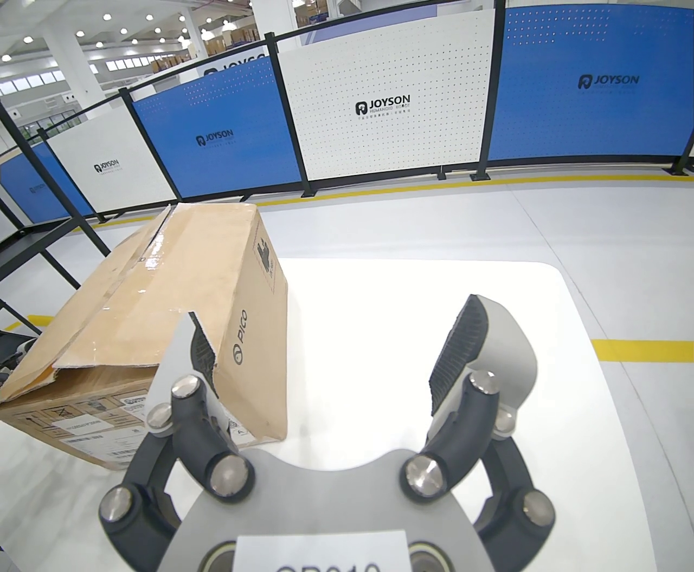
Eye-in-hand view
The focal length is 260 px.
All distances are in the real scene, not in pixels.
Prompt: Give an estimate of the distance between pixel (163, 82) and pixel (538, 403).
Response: Around 2.98m.

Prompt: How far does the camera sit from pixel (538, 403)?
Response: Close to 0.28m.

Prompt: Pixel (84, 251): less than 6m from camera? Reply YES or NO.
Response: YES.

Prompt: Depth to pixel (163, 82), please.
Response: 1.96m.

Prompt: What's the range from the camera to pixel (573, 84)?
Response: I'd estimate 1.51m.

